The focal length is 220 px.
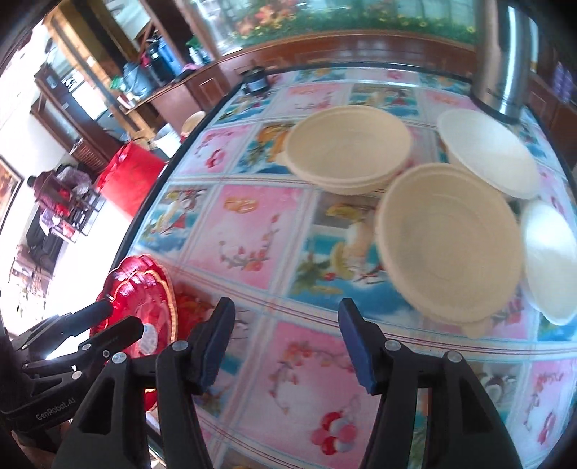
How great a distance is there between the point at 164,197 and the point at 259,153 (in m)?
0.19

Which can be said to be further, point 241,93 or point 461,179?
point 241,93

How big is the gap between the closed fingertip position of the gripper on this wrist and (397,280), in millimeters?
78

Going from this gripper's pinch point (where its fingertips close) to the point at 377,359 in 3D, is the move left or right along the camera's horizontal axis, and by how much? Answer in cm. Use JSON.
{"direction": "right", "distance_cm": 3.0}

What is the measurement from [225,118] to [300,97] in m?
0.17

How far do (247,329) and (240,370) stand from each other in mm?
42

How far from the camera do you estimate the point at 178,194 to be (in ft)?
1.10

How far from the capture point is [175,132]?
1442mm

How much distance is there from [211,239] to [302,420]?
0.23 meters

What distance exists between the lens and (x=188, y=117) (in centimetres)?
126.7

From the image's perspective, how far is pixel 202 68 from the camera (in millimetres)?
972

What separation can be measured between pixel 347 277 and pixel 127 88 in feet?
6.11

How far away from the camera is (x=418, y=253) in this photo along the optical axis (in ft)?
0.60

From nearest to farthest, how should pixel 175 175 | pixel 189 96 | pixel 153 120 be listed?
pixel 175 175 < pixel 189 96 < pixel 153 120

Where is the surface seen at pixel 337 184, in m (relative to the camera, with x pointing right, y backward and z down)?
(0.045, -0.188, -0.052)

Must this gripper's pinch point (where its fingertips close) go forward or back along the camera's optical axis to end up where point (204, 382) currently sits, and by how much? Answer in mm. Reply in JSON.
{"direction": "back", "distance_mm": 69}

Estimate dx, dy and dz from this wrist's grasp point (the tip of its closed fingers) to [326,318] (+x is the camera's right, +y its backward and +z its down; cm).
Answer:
(3.5, -5.7, 2.8)

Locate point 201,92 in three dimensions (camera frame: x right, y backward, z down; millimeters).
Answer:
(-538, -1095, -964)

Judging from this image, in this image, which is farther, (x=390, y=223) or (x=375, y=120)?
(x=375, y=120)

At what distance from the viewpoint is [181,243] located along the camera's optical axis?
28.2 centimetres

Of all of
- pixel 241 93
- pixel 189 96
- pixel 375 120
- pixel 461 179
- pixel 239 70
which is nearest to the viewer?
pixel 461 179

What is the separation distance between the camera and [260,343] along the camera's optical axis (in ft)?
0.63

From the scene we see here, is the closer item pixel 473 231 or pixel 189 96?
pixel 473 231

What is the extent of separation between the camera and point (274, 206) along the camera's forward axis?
25.7cm

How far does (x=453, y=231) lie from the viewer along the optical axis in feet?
0.58

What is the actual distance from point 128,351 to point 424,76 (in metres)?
0.73

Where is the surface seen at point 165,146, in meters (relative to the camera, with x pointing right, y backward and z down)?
(-1.005, -1.523, -0.813)
